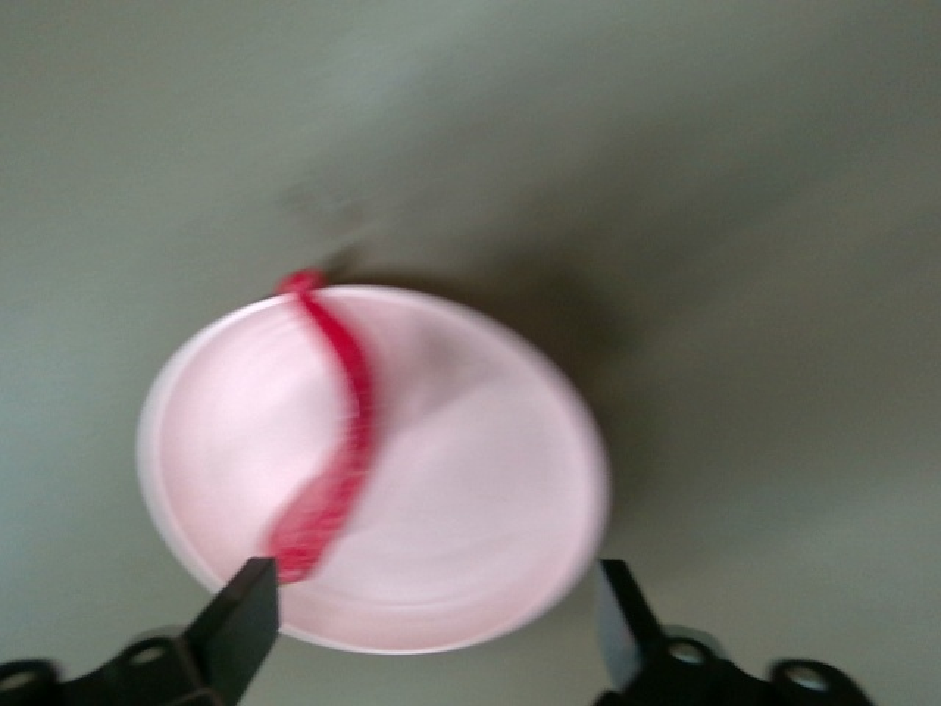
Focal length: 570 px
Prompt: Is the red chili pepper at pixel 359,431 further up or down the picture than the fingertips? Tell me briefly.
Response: In the picture, the red chili pepper at pixel 359,431 appears further up.

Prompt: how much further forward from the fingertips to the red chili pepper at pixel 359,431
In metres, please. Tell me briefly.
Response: 0.104 m along the approach axis.

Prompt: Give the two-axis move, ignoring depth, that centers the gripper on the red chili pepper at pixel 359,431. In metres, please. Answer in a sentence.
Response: Shift it 0.044 m left and 0.020 m up.

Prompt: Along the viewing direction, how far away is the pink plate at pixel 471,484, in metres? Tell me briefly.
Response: Roughly 0.277 m.

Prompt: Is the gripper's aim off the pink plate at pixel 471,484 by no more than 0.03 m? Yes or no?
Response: yes

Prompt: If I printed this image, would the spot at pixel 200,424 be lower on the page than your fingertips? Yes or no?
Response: No.

